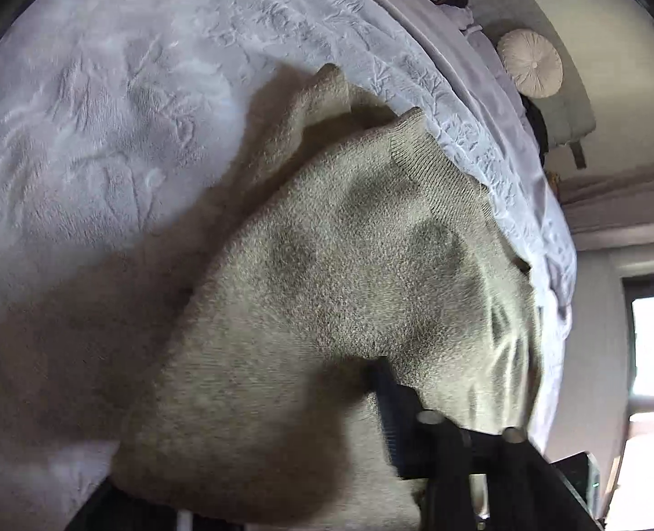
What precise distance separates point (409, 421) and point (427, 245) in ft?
0.39

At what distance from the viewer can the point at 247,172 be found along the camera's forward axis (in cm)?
11.7

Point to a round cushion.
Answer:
(530, 64)

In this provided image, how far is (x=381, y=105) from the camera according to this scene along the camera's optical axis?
0.18 meters

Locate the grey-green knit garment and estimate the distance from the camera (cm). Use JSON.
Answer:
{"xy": [340, 300], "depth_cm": 12.0}

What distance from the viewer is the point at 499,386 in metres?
0.20

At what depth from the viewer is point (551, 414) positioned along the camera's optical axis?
45.0cm

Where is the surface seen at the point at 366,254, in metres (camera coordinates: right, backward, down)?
(0.019, -0.137, -0.005)

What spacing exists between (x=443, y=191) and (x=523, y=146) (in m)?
0.49

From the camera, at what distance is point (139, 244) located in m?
0.09

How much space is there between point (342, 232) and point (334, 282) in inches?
1.00

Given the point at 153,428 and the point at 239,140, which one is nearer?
the point at 153,428

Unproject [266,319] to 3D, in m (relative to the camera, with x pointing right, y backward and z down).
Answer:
(-0.022, -0.099, 0.019)

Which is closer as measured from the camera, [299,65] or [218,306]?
[218,306]

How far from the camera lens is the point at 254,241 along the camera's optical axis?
0.329ft

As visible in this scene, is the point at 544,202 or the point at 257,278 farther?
the point at 544,202

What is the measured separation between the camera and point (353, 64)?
0.623 feet

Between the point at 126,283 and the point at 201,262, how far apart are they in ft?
0.10

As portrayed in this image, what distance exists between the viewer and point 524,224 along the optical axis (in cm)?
35.4
